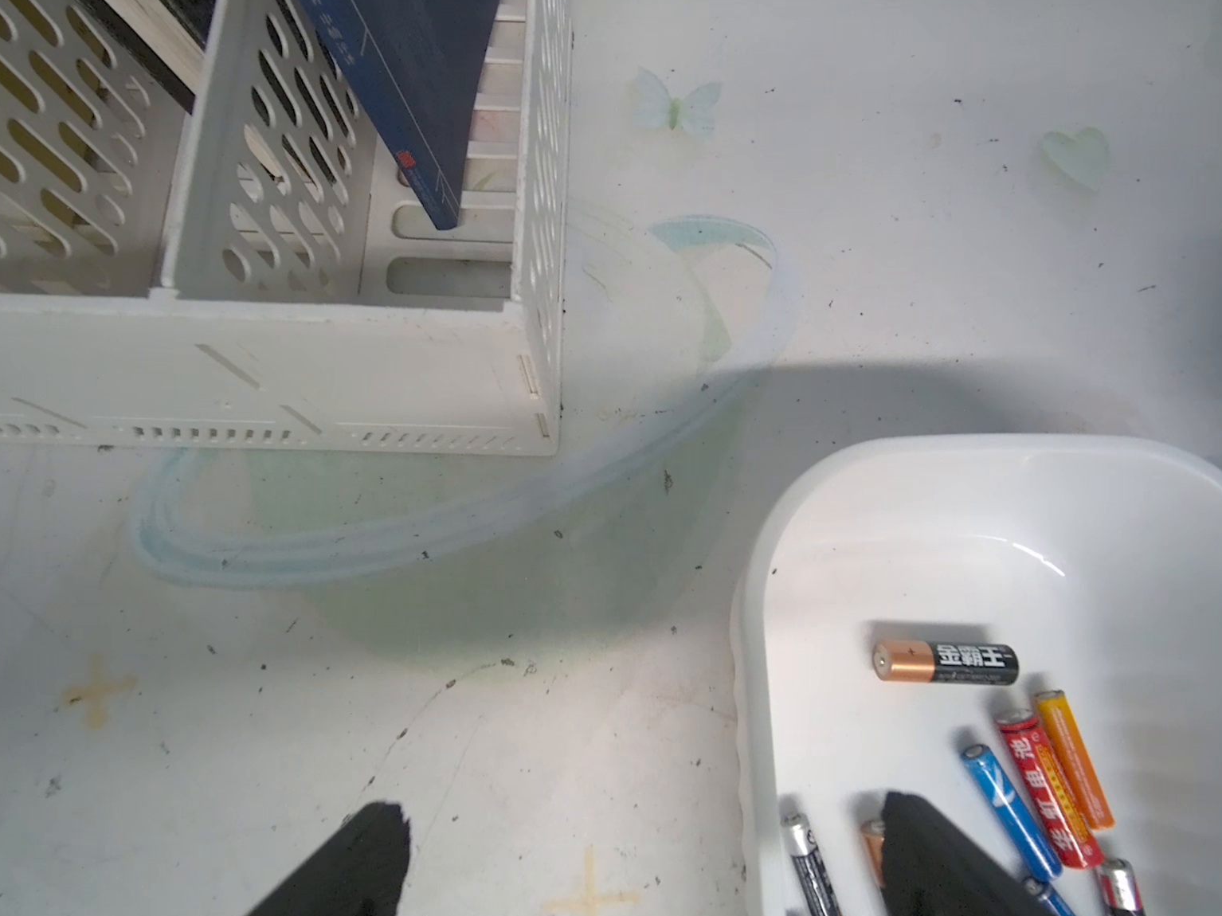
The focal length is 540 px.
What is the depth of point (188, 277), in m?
0.130
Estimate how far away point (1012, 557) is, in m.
0.213
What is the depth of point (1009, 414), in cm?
22.7
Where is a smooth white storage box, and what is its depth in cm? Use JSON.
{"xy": [1085, 550], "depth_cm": 20.8}
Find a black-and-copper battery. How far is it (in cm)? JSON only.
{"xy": [953, 663], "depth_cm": 19.1}
